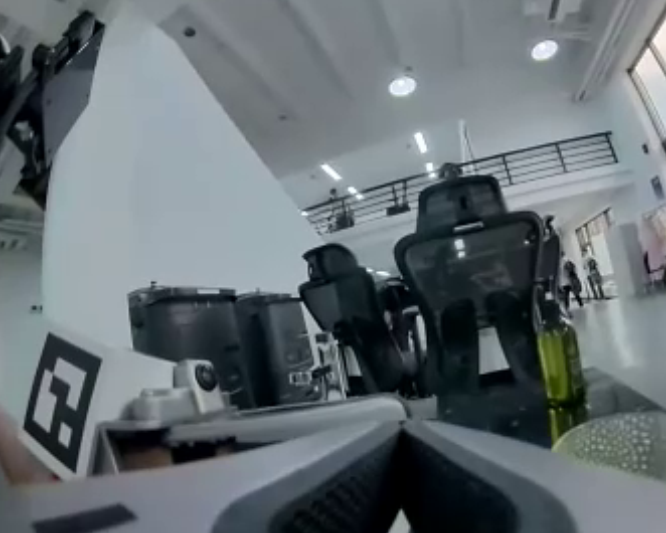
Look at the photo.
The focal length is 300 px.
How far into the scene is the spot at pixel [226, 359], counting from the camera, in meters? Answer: 1.406 meters or so.
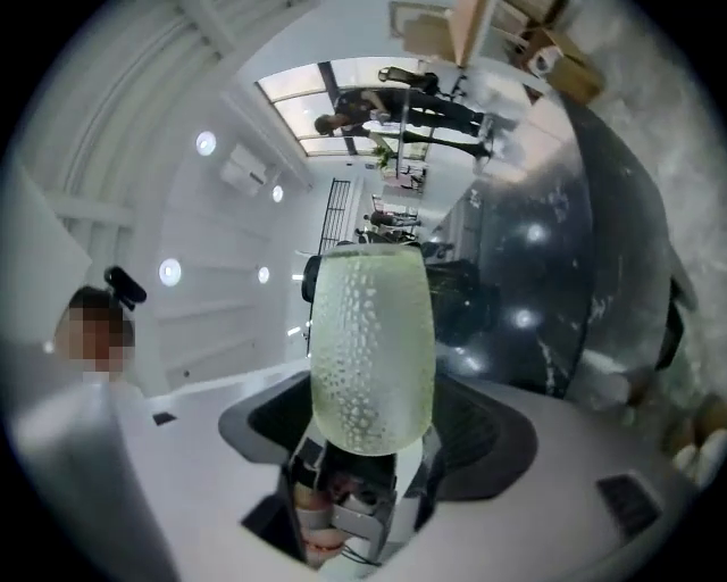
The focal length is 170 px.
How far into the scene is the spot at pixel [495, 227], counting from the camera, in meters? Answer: 0.191 meters or so.
